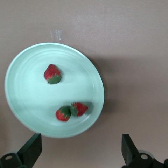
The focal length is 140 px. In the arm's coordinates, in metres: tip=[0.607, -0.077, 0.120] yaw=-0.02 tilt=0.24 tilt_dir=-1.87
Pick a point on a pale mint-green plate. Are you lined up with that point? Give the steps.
Pale mint-green plate: at (26, 98)
Going straight down, the gripper lands at: (89, 96)
Offset right in the image ≈ -0.136 m
Offset up in the image ≈ -0.004 m
Image right, in the arm's axes = (cos(yaw), sin(yaw)) = (cos(-0.02), sin(-0.02)) = (1.000, -0.020)
Image up, in the arm's axes = (-sin(yaw), cos(yaw)) = (0.020, 1.000)
Move = offset right × image right + offset up × image up = -0.136 × (1.000, -0.020) + (-0.004) × (0.020, 1.000) = (-0.136, -0.001) m
Target = tip + move = (0.607, -0.077) + (-0.136, -0.001) = (0.471, -0.078) m
Length of the move = √((-0.136)² + (-0.001)²) = 0.136 m
Lined up (within 0.02 m)? 0.136 ≥ 0.02, so no
